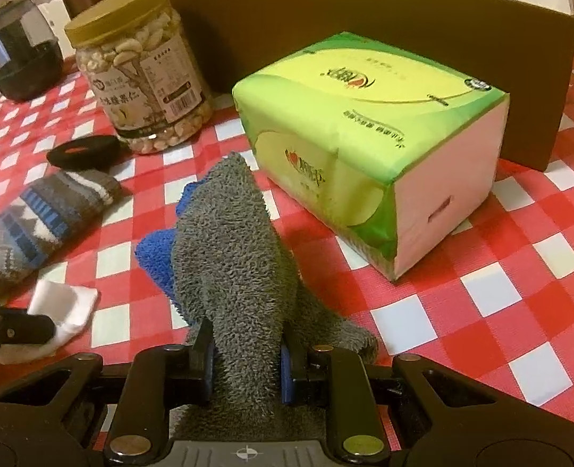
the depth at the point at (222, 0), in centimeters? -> Somewhere near 29 centimeters.
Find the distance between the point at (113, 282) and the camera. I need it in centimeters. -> Depth: 25 centimeters.
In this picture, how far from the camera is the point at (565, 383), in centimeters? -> Approximately 15 centimeters.
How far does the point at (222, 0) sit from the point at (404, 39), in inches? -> About 6 inches apart.
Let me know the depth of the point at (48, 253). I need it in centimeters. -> 26 centimeters or so.
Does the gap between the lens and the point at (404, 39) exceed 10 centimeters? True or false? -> True.
